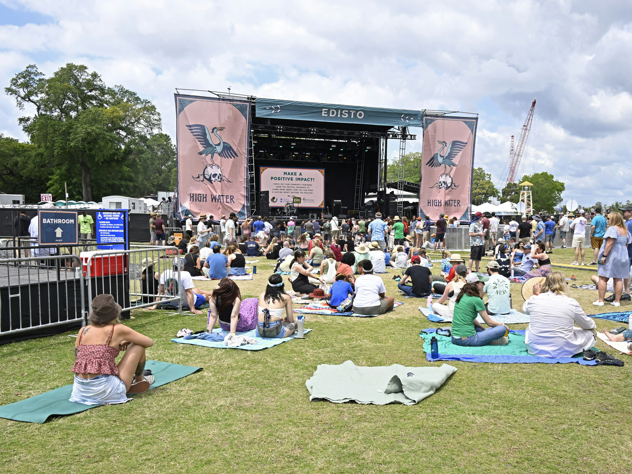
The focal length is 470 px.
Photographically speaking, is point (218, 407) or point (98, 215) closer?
point (218, 407)

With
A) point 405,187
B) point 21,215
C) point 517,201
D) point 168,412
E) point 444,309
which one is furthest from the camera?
point 517,201

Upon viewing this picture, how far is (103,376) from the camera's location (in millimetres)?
3969

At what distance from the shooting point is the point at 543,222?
2123 centimetres

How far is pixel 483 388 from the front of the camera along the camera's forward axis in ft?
14.7

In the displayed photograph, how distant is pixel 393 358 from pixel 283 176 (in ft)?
80.0

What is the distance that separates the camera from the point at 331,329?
6.86 metres

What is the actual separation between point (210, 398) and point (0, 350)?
122 inches

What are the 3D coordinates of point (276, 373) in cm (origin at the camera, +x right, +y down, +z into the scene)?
(-42, 143, 492)

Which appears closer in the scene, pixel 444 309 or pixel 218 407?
pixel 218 407

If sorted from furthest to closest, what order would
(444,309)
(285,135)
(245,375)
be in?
(285,135) > (444,309) > (245,375)

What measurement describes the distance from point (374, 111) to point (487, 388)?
19.5 m

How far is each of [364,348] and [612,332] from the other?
339 centimetres

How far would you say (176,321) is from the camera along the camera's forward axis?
23.8 ft

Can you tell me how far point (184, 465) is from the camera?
3.06 metres

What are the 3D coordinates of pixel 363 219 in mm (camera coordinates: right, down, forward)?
(2231, -828, 22207)

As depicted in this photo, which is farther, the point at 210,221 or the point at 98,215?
the point at 210,221

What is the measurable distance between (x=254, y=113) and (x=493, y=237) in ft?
38.6

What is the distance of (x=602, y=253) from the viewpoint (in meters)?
8.12

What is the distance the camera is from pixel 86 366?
3928 millimetres

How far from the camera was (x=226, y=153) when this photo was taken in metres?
20.7

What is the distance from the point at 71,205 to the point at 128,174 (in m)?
24.0

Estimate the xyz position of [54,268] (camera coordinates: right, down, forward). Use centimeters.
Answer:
(-377, 45, 681)
